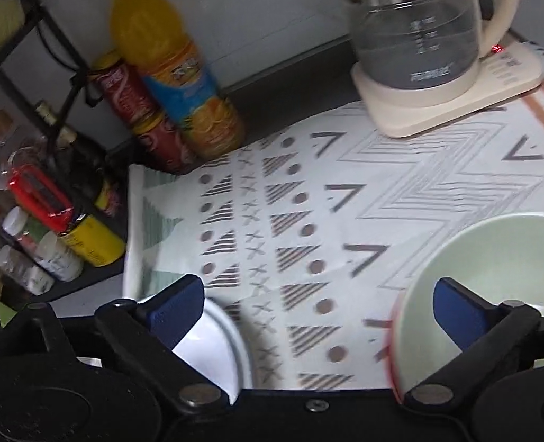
### If I'm looking through this camera, how far away is pixel <263, 423>? A rough figure will do. Reply in plain English.
Pixel <263, 423> sits about 5 centimeters away.

### If I'm looking through this camera, how far away is pixel <245, 75>? A rough figure will do. Reply in plain English.
Pixel <245, 75> sits about 54 centimeters away.

### If I'm looking through this camera, how far away is pixel <362, 300>? A rough figure will do. Reply in plain English.
Pixel <362, 300> sits about 33 centimeters away.

### If I'm looking through this camera, how far away is pixel <73, 184>? A rough figure will do. Reply in plain English.
Pixel <73, 184> sits about 38 centimeters away.

### If I'm looking through this camera, how far away is pixel <316, 320>? A rough figure will do. Reply in plain English.
Pixel <316, 320> sits about 34 centimeters away.

